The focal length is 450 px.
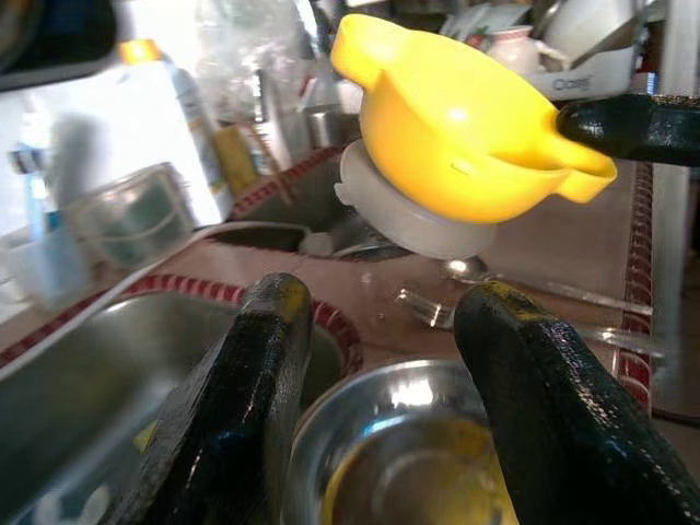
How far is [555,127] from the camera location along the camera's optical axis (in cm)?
22.5

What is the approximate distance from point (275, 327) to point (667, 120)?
0.215 m

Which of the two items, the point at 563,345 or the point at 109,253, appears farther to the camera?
the point at 109,253

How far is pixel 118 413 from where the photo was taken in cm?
49.4

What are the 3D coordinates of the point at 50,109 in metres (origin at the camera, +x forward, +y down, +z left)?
(0.493, -0.171, 0.341)

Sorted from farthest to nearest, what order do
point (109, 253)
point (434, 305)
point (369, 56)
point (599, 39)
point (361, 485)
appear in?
point (599, 39) → point (109, 253) → point (434, 305) → point (361, 485) → point (369, 56)

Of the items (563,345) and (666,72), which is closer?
(563,345)

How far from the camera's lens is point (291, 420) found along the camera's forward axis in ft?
0.252

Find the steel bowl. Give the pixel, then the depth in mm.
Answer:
(405, 459), 236 mm

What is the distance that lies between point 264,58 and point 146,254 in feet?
1.094

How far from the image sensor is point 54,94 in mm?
495

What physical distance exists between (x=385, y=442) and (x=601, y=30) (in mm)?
675

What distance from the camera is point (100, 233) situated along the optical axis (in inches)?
18.29

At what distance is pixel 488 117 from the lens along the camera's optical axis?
25.3 cm

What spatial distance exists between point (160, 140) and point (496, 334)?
1.787ft

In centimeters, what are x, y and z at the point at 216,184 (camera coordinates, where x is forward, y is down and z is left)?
(58.3, -10.2, 18.3)

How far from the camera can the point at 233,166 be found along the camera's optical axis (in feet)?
2.247

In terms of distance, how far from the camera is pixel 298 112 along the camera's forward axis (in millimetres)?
761
